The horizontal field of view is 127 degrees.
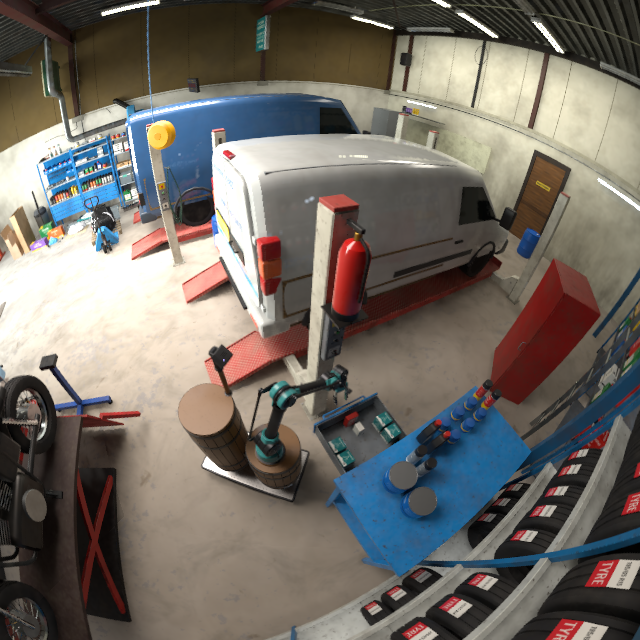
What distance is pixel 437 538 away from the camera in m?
1.18

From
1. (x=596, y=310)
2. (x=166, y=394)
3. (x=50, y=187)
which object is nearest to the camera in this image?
(x=596, y=310)

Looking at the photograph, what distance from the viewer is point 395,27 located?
5.58 meters

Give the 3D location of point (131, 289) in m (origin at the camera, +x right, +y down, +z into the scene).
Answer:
(-2.885, -0.467, 3.770)

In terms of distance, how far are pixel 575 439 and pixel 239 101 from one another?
609.8 cm

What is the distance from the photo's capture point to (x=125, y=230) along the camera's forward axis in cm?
505.5

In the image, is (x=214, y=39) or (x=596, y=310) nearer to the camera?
(x=596, y=310)

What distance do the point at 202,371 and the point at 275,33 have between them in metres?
8.50

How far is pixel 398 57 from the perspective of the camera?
260.47 inches

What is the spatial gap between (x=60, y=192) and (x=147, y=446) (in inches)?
273.03

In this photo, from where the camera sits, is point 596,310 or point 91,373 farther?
point 91,373

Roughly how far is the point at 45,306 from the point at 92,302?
3.883 feet

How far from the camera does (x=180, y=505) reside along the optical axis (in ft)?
6.36

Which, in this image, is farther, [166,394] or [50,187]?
[50,187]

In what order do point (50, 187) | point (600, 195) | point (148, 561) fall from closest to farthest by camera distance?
point (148, 561), point (600, 195), point (50, 187)

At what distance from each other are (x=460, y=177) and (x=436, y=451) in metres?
2.77

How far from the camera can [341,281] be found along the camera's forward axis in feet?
4.47

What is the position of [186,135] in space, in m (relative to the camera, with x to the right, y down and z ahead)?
(-2.104, -2.908, 3.582)

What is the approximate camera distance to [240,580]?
1.56m

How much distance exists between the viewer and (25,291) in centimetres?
358.9

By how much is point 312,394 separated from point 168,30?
334.90 inches

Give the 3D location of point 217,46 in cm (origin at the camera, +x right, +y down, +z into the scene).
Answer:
(-259.6, -692.6, 465.9)

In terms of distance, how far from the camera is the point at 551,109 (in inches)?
150.36
